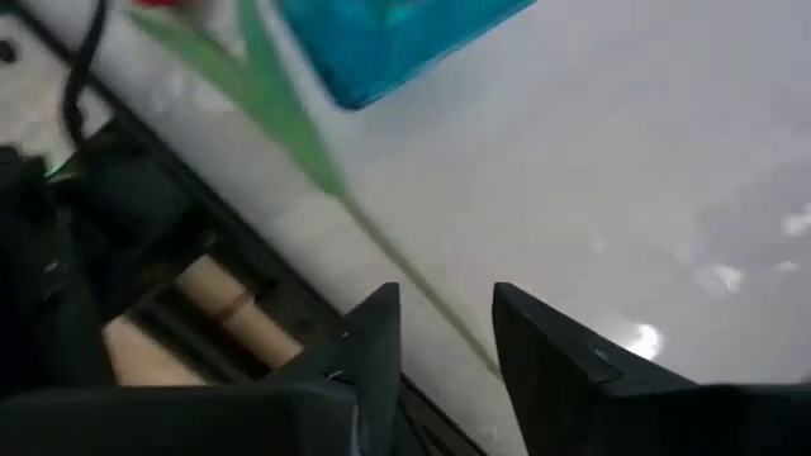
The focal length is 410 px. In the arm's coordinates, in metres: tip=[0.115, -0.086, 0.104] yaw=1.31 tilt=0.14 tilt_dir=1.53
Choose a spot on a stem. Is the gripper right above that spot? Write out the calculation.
Stem: at (368, 223)
Spot straight below the gripper: (400, 202)
Gap right in the picture ≈ -0.017 m
Gap up in the picture ≈ -0.011 m
Picture right, in the arm's axes = (cos(yaw), sin(yaw)) = (cos(1.31), sin(1.31)) = (0.258, 0.966)
Picture up, in the arm's axes = (-sin(yaw), cos(yaw)) = (-0.966, 0.258)
Move = gap right × picture right + gap up × picture up = -0.017 × (0.258, 0.966) + (-0.011) × (-0.966, 0.258) = (0.006, -0.019) m
Goal = tip + move = (0.115, -0.086) + (0.006, -0.019) = (0.121, -0.105) m
Length of the move = √(0.006² + (-0.019)²) = 0.01992 m
Lined up (within 0.02 m)? 0.01992 < 0.02, so yes
